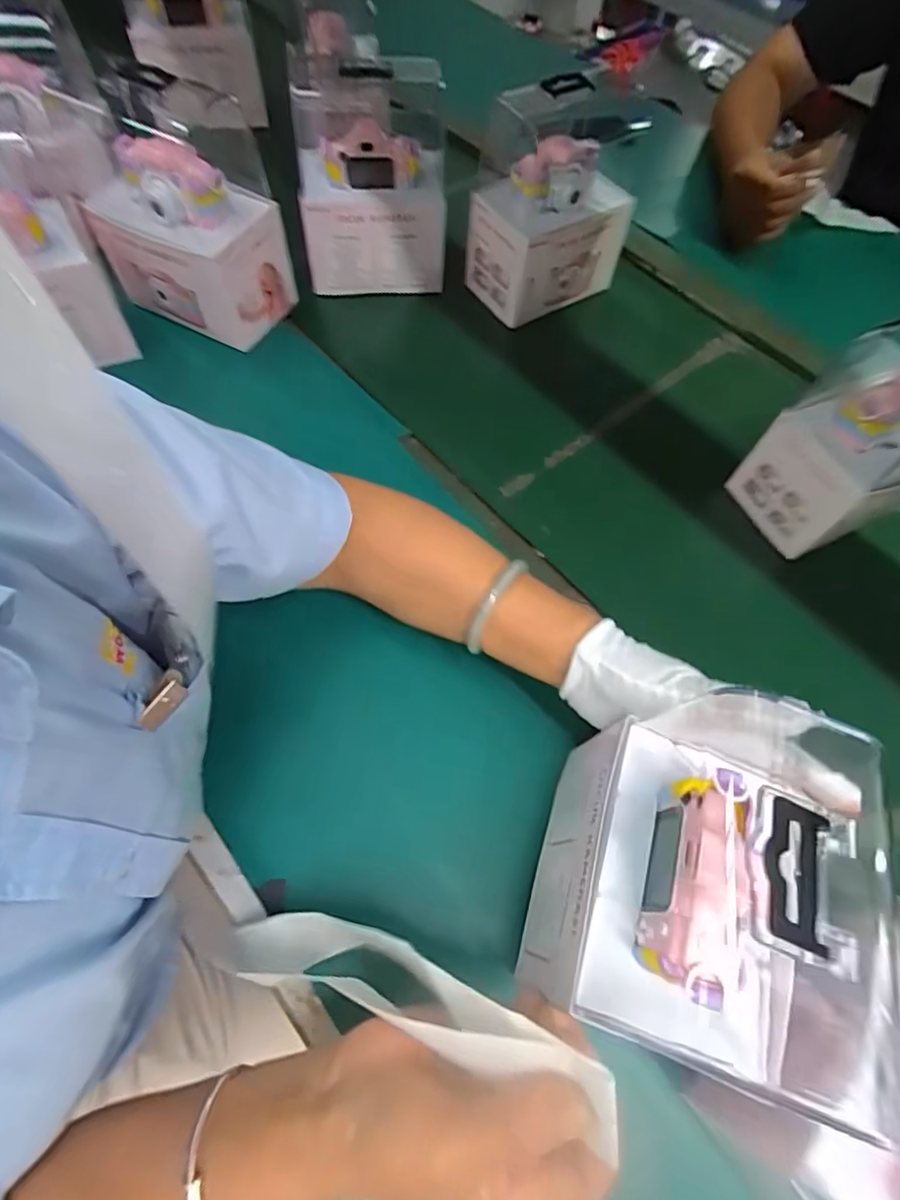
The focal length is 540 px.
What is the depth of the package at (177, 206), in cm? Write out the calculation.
Edge pixels: (129, 61), (226, 345)
Actual span ≈ 28.6 cm
Apparent span = √((226 - 129)² + (345 - 61)²) = 300 px
Distance = focal length × actual span / apparent span = 540 × 28.6 / 300 = 51.5 cm
